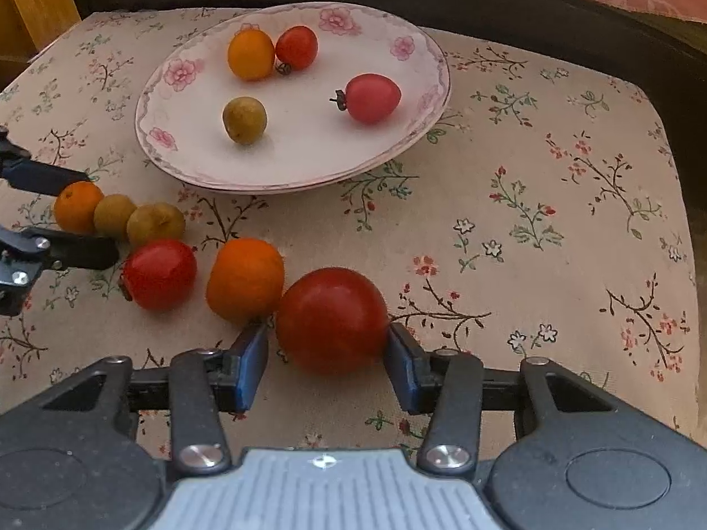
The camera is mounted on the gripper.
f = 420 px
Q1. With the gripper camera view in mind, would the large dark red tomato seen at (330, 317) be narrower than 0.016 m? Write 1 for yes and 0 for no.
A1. 0

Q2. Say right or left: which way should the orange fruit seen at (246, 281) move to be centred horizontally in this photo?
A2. right

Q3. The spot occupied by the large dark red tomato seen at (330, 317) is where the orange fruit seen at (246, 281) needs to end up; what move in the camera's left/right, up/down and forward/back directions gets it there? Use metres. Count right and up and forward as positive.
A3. [0.032, -0.007, -0.034]

